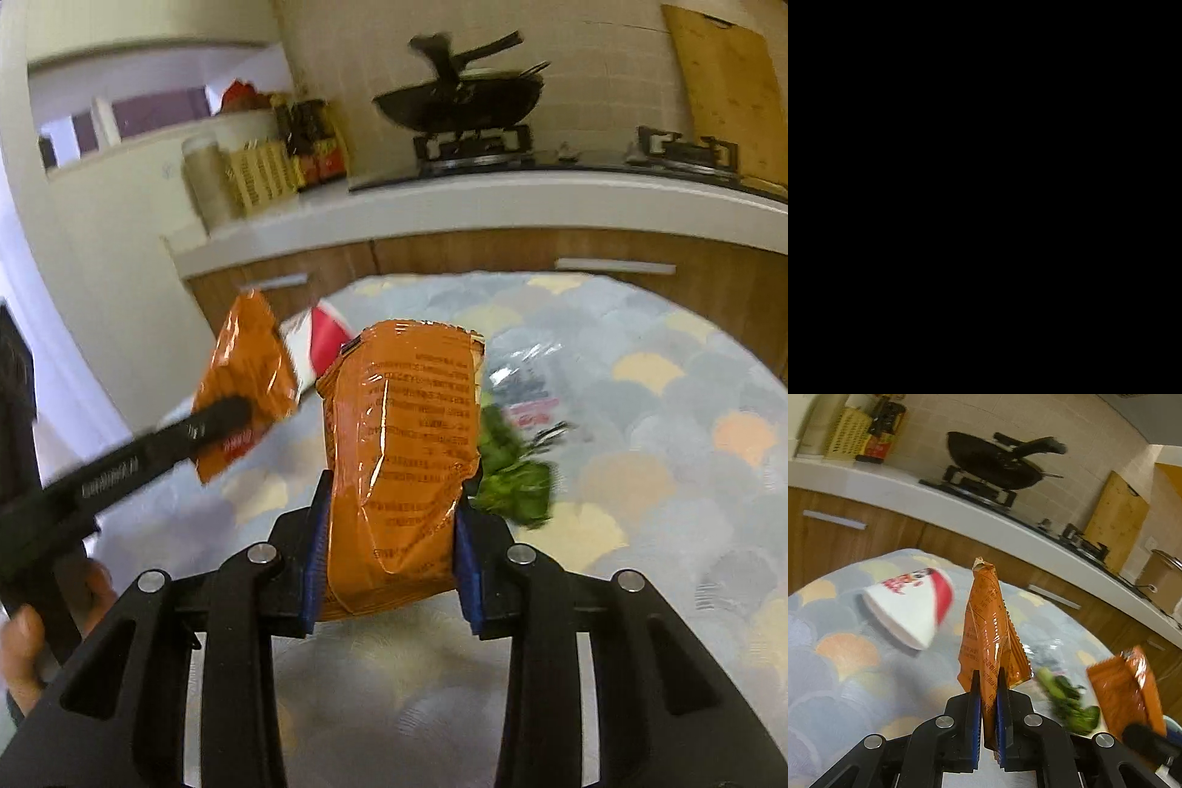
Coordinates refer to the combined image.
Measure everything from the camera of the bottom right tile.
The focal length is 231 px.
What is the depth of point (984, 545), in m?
0.401
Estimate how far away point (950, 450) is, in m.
0.495
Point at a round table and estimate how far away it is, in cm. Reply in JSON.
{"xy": [803, 690], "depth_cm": 11.7}
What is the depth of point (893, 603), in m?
0.193
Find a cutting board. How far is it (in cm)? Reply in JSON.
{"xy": [1117, 521], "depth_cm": 92.4}
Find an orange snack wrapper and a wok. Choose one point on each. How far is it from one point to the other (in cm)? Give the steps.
Orange snack wrapper: pixel (988, 630), depth ≈ 11.1 cm
Wok: pixel (1001, 462), depth ≈ 45.6 cm
Gap across the image ≈ 38.3 cm
Depth gap = 45.6 − 11.1 = 34.5 cm
Distance = √(gap across the image² + depth gap²) = √(38.3² + 34.5²) = 51.5 cm
